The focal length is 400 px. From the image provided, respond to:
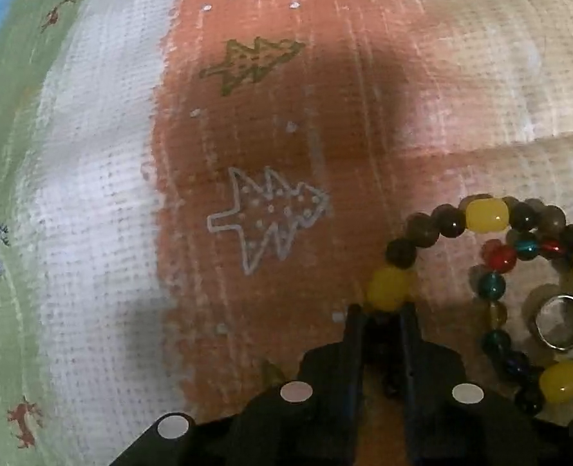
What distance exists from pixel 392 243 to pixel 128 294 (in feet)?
0.31

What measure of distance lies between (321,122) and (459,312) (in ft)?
0.26

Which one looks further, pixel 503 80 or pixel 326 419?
pixel 503 80

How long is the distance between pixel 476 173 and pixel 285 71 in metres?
0.08

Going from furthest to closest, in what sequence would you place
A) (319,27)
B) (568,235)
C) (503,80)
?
(319,27)
(503,80)
(568,235)

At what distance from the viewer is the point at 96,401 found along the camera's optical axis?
130mm

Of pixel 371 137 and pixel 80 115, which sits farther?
pixel 80 115

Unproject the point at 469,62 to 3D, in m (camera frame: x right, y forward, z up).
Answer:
(0.067, 0.129, 0.066)

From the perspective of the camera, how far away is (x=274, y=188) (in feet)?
0.44

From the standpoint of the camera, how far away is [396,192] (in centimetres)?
12.6

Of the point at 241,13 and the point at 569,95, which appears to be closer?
the point at 569,95

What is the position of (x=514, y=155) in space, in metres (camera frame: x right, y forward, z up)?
(0.077, 0.118, 0.027)

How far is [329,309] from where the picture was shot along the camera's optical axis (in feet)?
0.40

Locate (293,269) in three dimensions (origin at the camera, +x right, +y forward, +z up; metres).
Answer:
(0.002, 0.127, -0.011)

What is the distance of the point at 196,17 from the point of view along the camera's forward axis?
16.5 cm

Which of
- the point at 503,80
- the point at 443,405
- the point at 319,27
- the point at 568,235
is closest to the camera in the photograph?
the point at 443,405

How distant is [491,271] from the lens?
0.11 meters

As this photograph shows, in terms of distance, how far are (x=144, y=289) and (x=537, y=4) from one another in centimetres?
19.8

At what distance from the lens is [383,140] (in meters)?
0.13

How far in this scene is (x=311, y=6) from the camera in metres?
0.15

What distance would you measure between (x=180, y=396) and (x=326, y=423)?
6.9 centimetres

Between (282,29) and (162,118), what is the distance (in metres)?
0.06

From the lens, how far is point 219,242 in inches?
5.27
